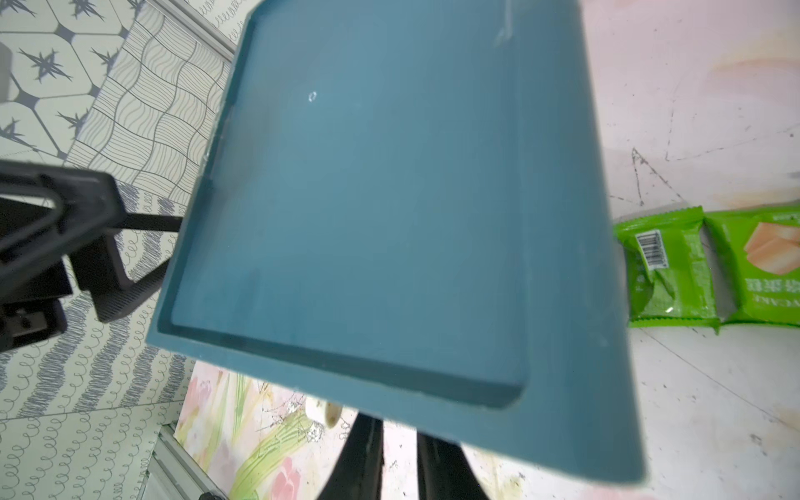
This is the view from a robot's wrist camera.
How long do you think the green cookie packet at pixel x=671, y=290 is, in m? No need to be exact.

It measures roughly 0.07 metres.

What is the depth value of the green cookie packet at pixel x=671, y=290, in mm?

Roughly 192 millimetres from the viewpoint.

